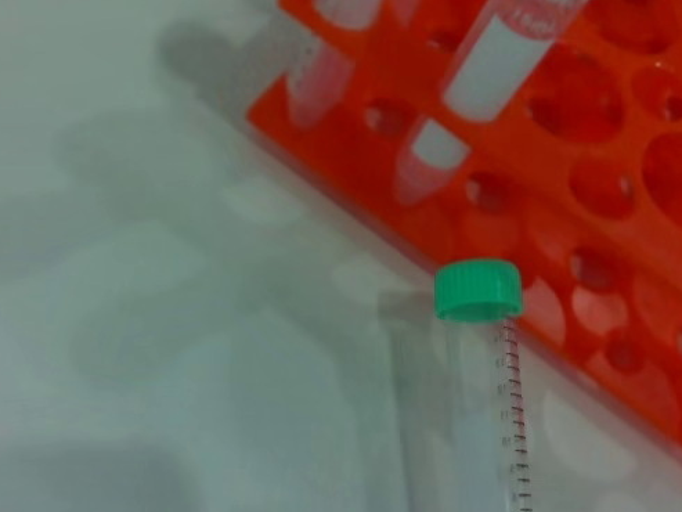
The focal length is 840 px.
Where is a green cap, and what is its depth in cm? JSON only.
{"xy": [479, 289], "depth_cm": 19.6}
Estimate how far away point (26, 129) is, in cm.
22.1
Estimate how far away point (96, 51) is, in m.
0.24
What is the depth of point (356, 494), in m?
0.20
